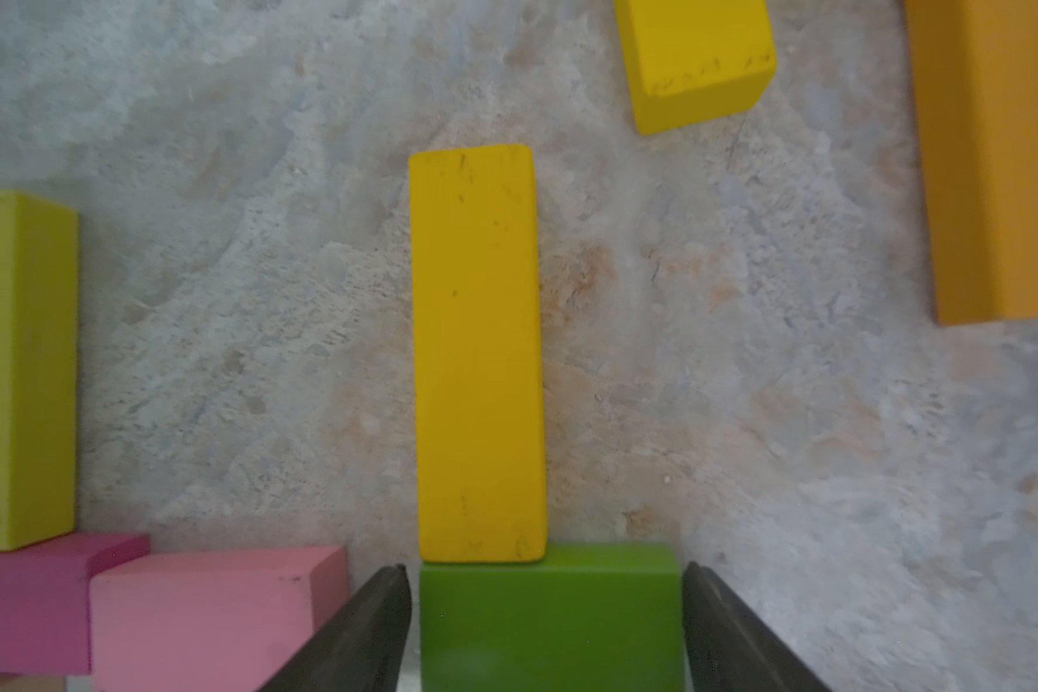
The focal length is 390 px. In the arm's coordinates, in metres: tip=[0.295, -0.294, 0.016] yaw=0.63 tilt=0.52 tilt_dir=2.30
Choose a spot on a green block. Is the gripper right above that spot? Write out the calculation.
Green block: at (547, 623)
Spot straight below the gripper: (546, 580)
Offset right in the picture ≈ 0.001 m
Offset up in the picture ≈ -0.002 m
Picture right, in the arm's axes = (cos(yaw), sin(yaw)) = (cos(0.63), sin(0.63)) = (0.808, 0.589)
Picture up, in the arm's axes = (-sin(yaw), cos(yaw)) = (-0.589, 0.808)
Move = offset right × picture right + offset up × picture up = 0.001 × (0.808, 0.589) + (-0.002) × (-0.589, 0.808) = (0.002, -0.001) m
New position = tip + move = (0.295, -0.294) + (0.002, -0.001) = (0.297, -0.295) m
Length of the move = √(0.002² + (-0.001)²) = 0.002 m
Lined up (within 0.02 m)? 0.002 < 0.02, so yes
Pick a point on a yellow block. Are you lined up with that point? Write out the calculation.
Yellow block: at (480, 355)
Spot straight below the gripper: (546, 580)
Offset right in the picture ≈ -0.014 m
Offset up in the picture ≈ 0.051 m
Picture right, in the arm's axes = (cos(yaw), sin(yaw)) = (cos(0.63), sin(0.63)) = (0.808, 0.589)
Picture up, in the arm's axes = (-sin(yaw), cos(yaw)) = (-0.589, 0.808)
Move = offset right × picture right + offset up × picture up = -0.014 × (0.808, 0.589) + 0.051 × (-0.589, 0.808) = (-0.041, 0.033) m
New position = tip + move = (0.295, -0.294) + (-0.041, 0.033) = (0.254, -0.261) m
Length of the move = √((-0.041)² + 0.033²) = 0.053 m
Lined up (within 0.02 m)? 0.053 ≥ 0.02, so no
